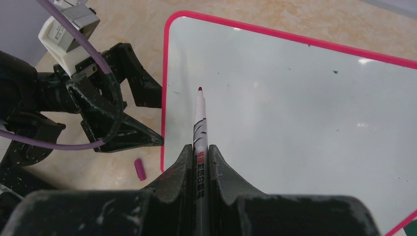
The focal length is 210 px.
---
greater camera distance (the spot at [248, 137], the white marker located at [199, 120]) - The spot at [248, 137]
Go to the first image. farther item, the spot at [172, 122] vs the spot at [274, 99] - The spot at [172, 122]
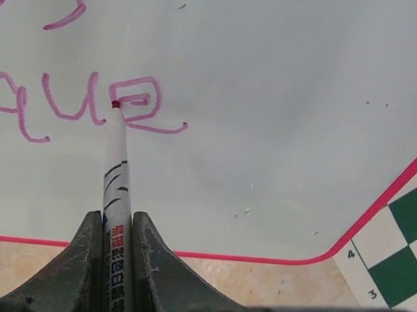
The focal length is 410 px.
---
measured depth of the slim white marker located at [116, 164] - 150 millimetres
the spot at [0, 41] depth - 148 millimetres
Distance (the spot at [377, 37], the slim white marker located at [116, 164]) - 106 millimetres
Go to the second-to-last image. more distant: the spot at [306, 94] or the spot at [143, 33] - The spot at [143, 33]
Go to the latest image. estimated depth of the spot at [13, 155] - 202 millimetres
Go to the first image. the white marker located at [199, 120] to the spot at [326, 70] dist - 148 millimetres
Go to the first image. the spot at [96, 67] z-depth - 253 millimetres
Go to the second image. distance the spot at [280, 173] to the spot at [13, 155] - 142 millimetres
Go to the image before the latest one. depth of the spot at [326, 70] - 211 millimetres
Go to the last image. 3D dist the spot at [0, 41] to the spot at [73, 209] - 125 millimetres
